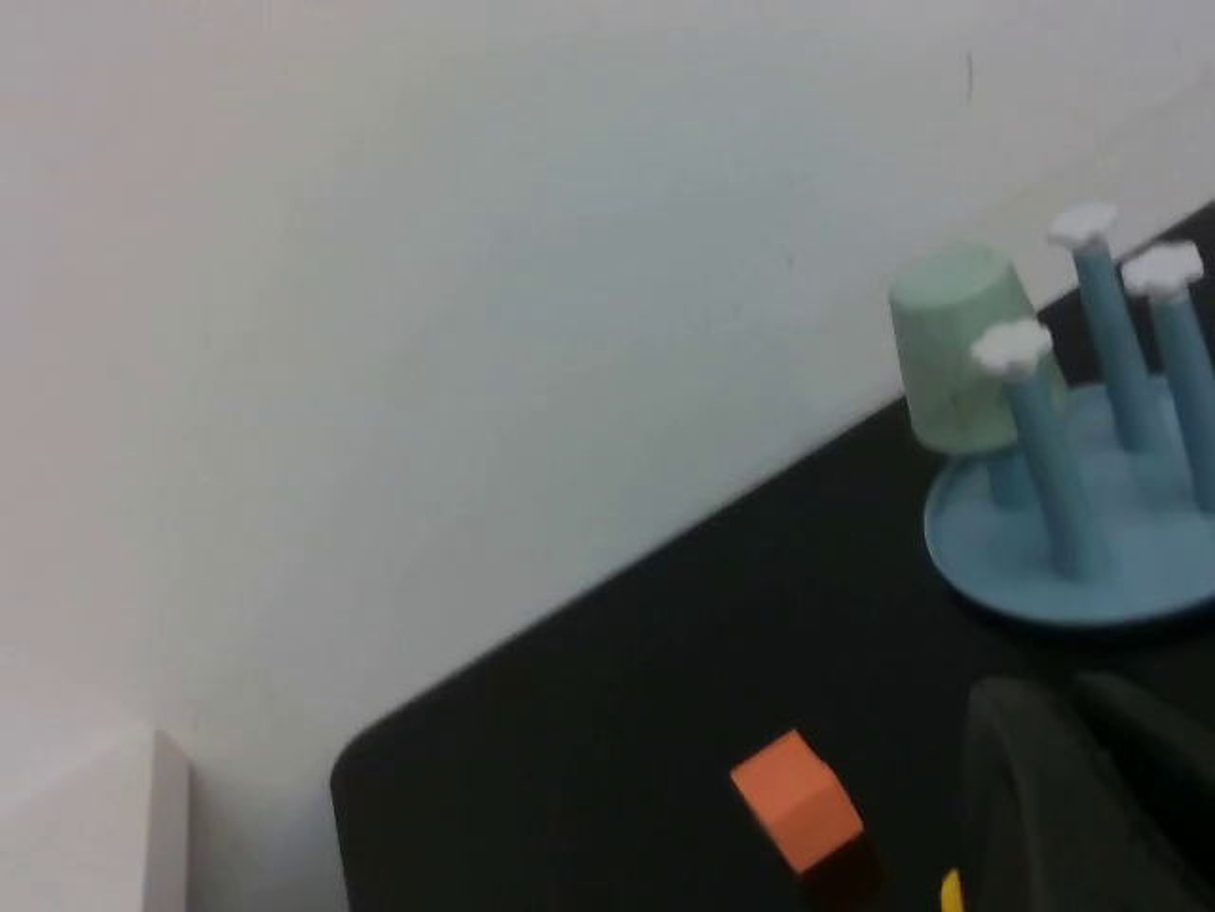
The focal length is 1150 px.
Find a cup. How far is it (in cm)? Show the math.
Position in the image: (959, 350)
Opposite edges: (951, 245), (986, 453)
Apparent size = √((986 − 951)² + (453 − 245)²) = 211 px
Real size ≈ 11.2 cm
Distance from the camera = focal length × real size / apparent size = 1150 × 11.2 / 211 = 61.0 cm
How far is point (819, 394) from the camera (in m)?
0.808
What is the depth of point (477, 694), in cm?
75.4
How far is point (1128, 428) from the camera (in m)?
0.646
